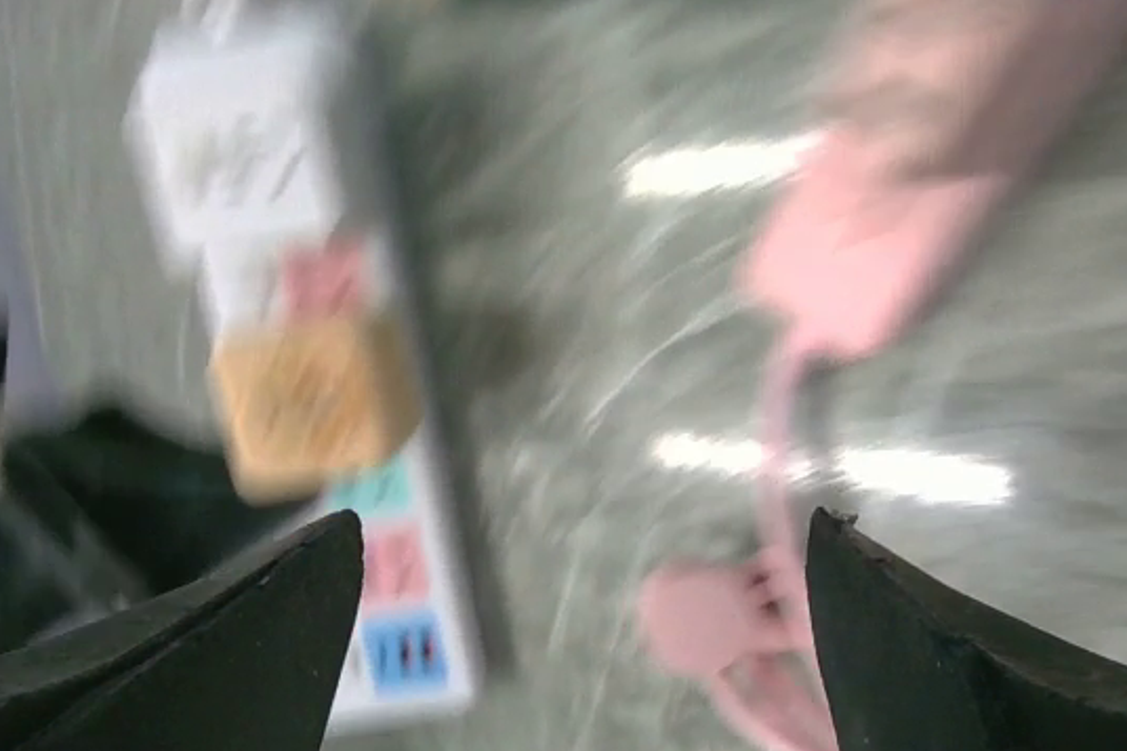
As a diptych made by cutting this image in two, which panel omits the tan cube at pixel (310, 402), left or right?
right
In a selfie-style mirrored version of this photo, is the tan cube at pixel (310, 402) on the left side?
no
